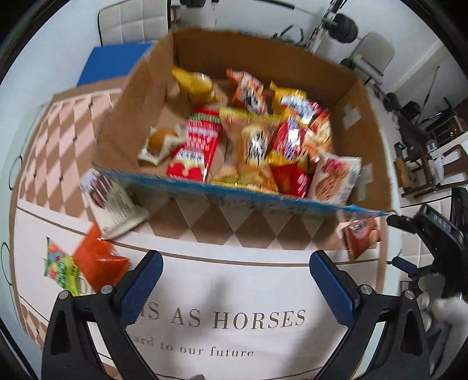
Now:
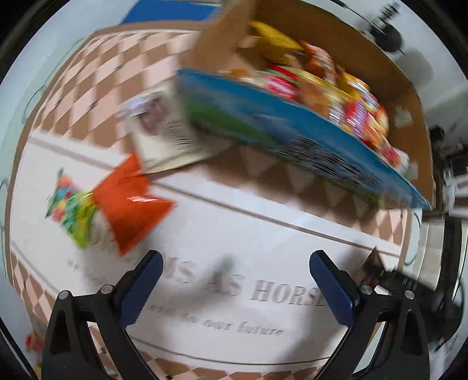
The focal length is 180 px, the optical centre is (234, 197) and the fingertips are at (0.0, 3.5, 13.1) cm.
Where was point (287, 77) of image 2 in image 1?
[212, 118]
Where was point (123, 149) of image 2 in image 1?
[88, 218]
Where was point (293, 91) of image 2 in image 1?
[218, 132]
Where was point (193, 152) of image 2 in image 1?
[134, 217]
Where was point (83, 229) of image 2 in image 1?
[74, 284]
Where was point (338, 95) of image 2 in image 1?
[263, 123]
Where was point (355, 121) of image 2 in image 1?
[285, 146]
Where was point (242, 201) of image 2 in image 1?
[185, 249]
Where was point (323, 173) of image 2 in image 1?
[257, 207]
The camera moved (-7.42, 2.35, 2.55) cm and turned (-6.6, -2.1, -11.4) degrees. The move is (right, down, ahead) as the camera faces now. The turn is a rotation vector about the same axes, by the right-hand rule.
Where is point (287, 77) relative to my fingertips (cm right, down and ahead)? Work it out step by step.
Same point in image 1: (212, 118)
Lens distortion: too large to triangulate
Depth by eye ≈ 21.8 cm
Right of the camera ≈ 8.0 cm
Down from the camera ≈ -18.2 cm
From the fingertips = (right, down, depth) - fingertips = (8.0, -18.2, 21.8) - (0.0, 3.5, 13.1) = (8.0, -21.7, 8.7) cm
Is that point where the fingertips would close? no
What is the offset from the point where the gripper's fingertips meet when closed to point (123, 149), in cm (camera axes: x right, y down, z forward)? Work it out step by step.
Same point in image 1: (88, 218)
Lens distortion: too large to triangulate
Depth by eye ≈ 18.5 cm
Right of the camera ≈ -13.7 cm
Down from the camera ≈ -5.9 cm
From the fingertips = (right, down, depth) - fingertips = (-13.7, -5.9, 18.5) - (0.0, 3.5, 13.1) = (-13.7, -9.4, 5.4) cm
Is that point where the fingertips would close? no
